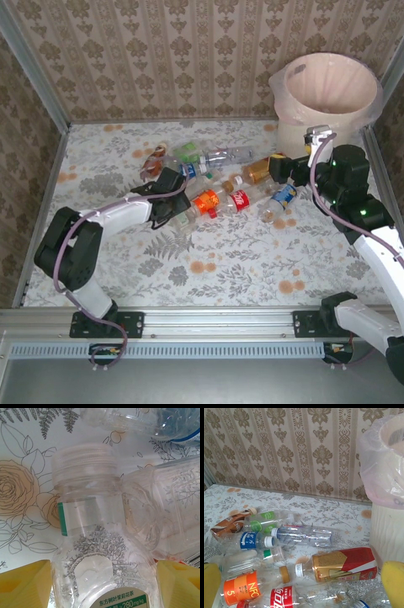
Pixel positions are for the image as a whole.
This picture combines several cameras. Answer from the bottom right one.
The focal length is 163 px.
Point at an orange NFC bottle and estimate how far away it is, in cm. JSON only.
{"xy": [243, 586], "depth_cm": 36.3}
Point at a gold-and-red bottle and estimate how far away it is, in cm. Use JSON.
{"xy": [345, 564], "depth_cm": 35.5}
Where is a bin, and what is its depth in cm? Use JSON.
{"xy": [401, 533], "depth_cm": 26.5}
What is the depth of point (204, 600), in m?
0.080
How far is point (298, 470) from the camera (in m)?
0.620
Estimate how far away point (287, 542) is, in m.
0.491
